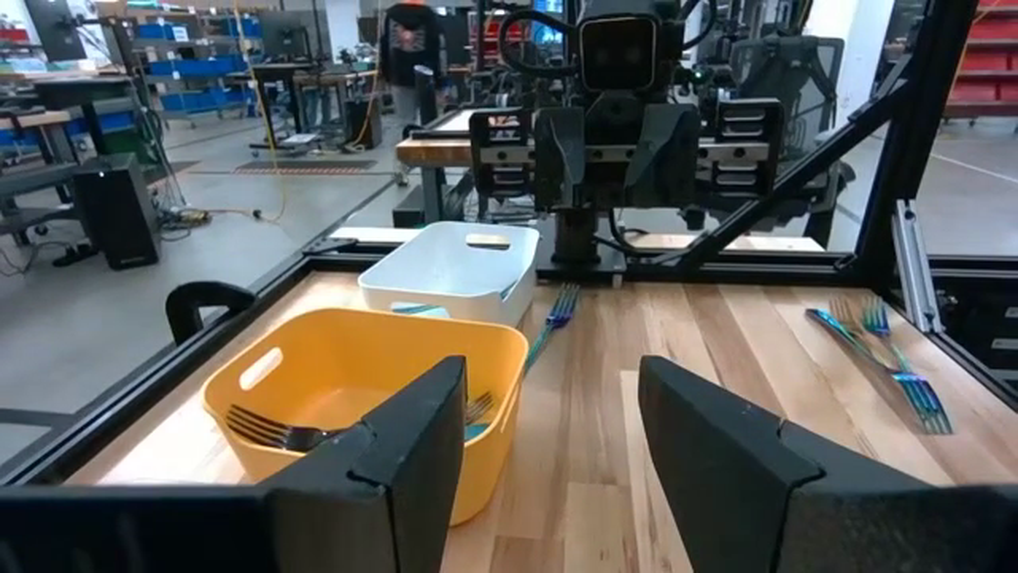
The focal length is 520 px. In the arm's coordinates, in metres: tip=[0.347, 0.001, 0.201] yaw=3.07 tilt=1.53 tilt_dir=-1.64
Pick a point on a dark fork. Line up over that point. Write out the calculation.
Dark fork: at (271, 428)
Going straight down, the gripper lands: below the picture
Error right in the picture ≈ -0.195 m
Error up in the picture ≈ 0.224 m
Picture right, in the arm's axes = (cos(yaw), sin(yaw)) = (cos(3.07), sin(3.07)) = (-0.997, 0.072)
Picture up, in the arm's axes = (-sin(yaw), cos(yaw)) = (-0.072, -0.997)
Move = error right × picture right + error up × picture up = -0.195 × (-0.997, 0.072) + 0.224 × (-0.072, -0.997) = (0.178, -0.237) m
New position = tip + move = (0.347, 0.001) + (0.178, -0.237) = (0.525, -0.236) m
Distance to move = √(0.178² + (-0.237)²) = 0.296 m
Lined up before the move (within 0.02 m)? 0.296 ≥ 0.02, so no
